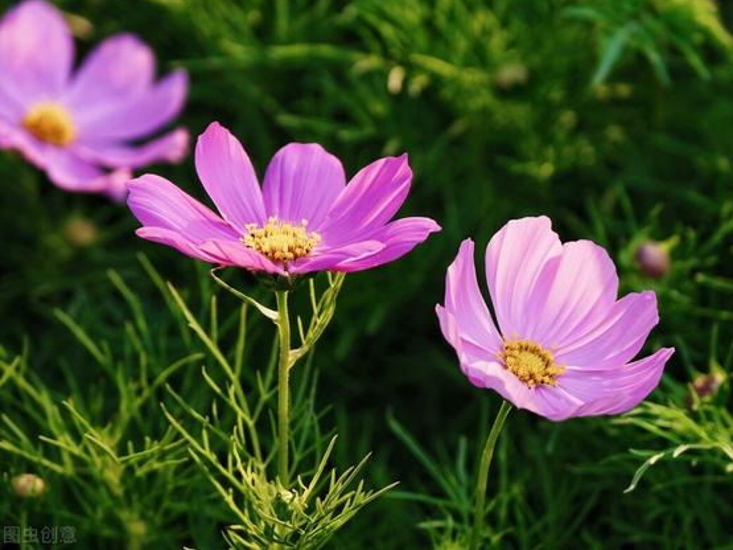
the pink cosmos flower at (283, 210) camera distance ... 16.0 inches
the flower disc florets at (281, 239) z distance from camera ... 15.2 inches
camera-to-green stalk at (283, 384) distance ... 14.4 inches
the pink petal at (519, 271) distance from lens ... 15.6 inches
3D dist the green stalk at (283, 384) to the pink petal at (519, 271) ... 2.5 inches
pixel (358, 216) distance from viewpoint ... 15.6 inches
